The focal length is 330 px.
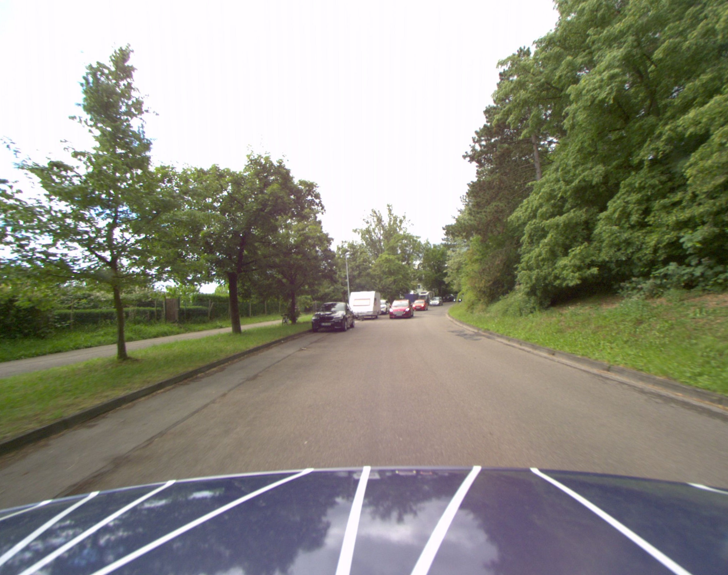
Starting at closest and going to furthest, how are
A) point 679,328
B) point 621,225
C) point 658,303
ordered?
1. point 679,328
2. point 658,303
3. point 621,225

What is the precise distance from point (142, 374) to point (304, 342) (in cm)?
695

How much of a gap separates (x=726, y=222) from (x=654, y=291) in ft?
7.28

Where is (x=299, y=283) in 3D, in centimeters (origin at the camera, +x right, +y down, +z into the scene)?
(-445, -23, 2256)

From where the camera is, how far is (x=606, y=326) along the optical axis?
9.11 metres

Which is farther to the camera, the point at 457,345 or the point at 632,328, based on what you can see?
the point at 457,345

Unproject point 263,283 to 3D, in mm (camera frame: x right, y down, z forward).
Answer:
(-6072, -176, 19700)

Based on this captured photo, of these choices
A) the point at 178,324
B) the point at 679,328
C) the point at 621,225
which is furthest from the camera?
the point at 178,324

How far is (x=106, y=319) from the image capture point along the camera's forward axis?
1710cm

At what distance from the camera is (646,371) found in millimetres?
6091

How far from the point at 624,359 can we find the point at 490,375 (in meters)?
2.83

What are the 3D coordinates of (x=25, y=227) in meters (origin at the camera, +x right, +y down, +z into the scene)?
(-7.47, -1.30, 7.33)

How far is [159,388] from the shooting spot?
6324 mm

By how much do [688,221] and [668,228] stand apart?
0.55m

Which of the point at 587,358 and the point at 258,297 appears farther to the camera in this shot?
the point at 258,297

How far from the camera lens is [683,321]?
25.3ft

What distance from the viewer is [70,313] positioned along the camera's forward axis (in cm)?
1548

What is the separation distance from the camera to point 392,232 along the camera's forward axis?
240 ft

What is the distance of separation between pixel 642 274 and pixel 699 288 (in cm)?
131

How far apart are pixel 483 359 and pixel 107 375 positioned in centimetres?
1009

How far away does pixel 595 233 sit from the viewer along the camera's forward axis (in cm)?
1185

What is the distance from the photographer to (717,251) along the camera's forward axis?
26.1 feet
